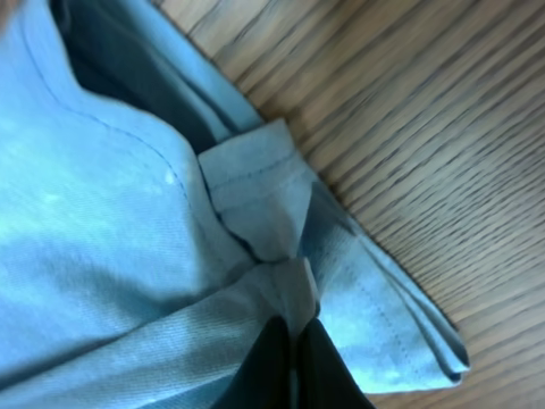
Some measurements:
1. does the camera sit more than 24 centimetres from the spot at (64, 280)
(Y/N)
N
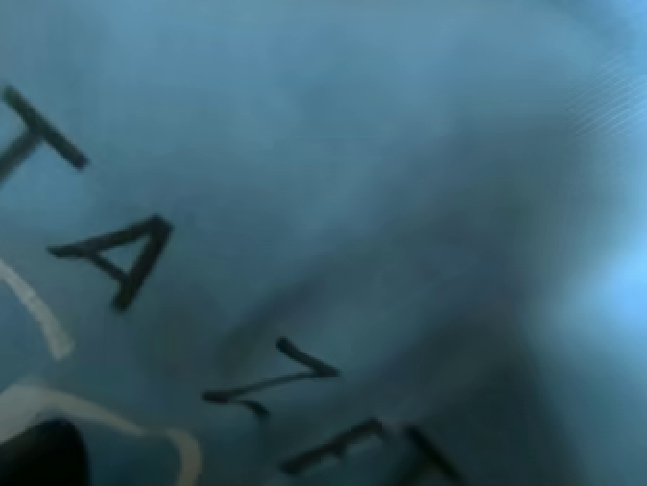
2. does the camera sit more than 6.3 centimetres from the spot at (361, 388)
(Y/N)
Y
